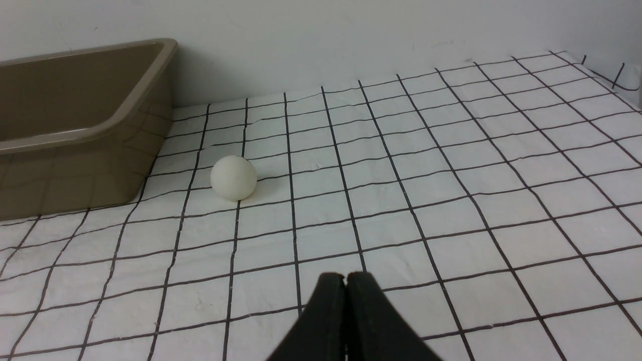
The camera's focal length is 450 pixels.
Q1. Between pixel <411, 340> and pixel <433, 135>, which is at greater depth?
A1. Pixel <433, 135>.

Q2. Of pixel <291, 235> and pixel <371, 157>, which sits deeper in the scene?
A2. Pixel <371, 157>.

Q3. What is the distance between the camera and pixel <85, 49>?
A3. Approx. 21.2 inches.

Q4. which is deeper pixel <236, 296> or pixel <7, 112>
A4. Pixel <7, 112>.

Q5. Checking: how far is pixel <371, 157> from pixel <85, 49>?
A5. Approx. 14.5 inches.

